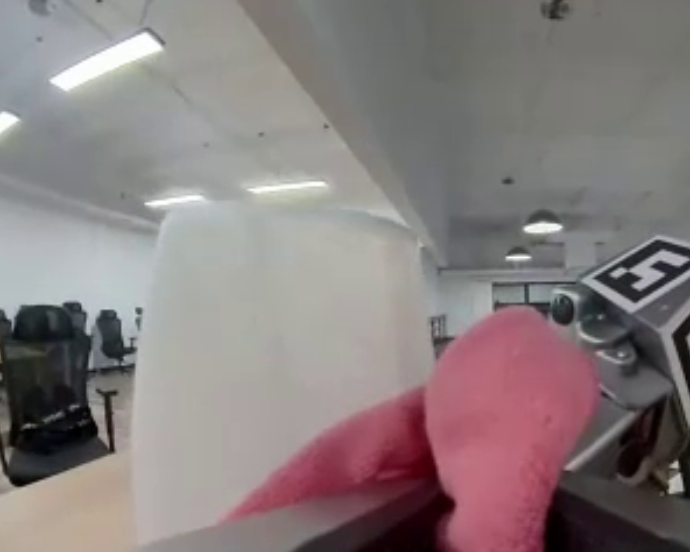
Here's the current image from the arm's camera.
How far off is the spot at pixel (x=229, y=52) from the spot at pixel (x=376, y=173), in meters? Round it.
1.96 m
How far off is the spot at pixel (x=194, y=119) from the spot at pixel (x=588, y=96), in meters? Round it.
4.62 m
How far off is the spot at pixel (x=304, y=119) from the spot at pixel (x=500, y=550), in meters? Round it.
4.73 m
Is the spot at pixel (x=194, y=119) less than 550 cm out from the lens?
yes
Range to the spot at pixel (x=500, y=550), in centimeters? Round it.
7 cm
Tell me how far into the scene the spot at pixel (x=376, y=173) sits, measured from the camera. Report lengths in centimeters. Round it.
265 cm
